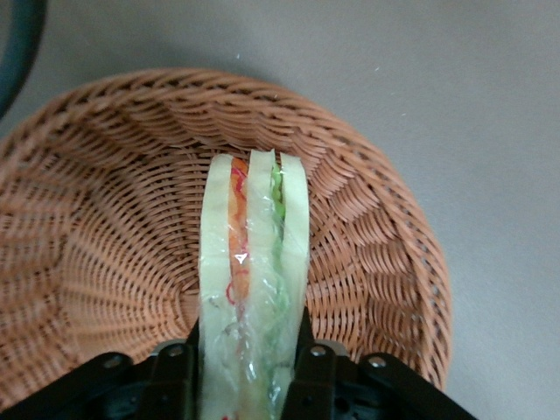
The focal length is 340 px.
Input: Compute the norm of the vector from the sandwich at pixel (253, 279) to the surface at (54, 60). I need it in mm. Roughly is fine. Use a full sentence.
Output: The distance of the sandwich at pixel (253, 279) from the surface at (54, 60) is about 211 mm.
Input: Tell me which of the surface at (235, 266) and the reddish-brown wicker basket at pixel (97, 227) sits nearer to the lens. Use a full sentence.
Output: Between the surface at (235, 266) and the reddish-brown wicker basket at pixel (97, 227), the lens is nearest to the surface at (235, 266).
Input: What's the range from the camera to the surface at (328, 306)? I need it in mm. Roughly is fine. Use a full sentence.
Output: In camera coordinates, the surface at (328, 306) has a depth of 225 mm.
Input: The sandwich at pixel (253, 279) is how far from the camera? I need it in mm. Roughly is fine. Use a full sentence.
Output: The sandwich at pixel (253, 279) lies at roughly 129 mm from the camera.
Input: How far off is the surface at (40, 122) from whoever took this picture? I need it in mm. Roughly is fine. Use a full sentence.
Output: The estimated depth of the surface at (40, 122) from the camera is 179 mm.
